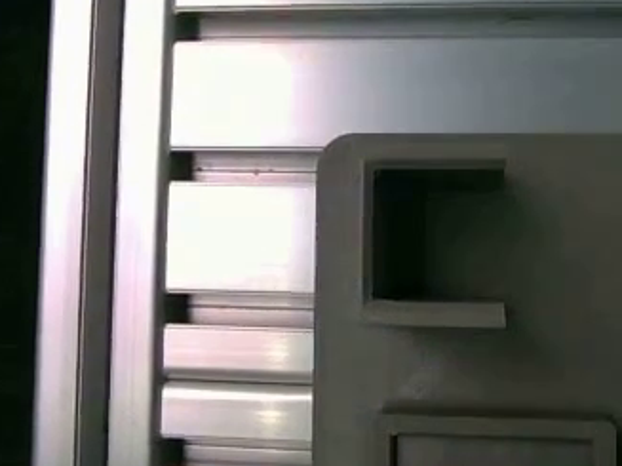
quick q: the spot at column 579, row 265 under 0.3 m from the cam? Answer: yes
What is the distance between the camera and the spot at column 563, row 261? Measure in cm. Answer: Depth: 18.6 cm.
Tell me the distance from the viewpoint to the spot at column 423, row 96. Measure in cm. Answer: 19.8 cm, roughly.
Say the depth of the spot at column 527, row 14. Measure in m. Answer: 0.196 m, roughly.
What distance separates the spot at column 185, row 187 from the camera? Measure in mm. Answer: About 207 mm from the camera.
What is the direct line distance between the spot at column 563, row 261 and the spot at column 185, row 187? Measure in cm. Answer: Straight line: 10.2 cm.
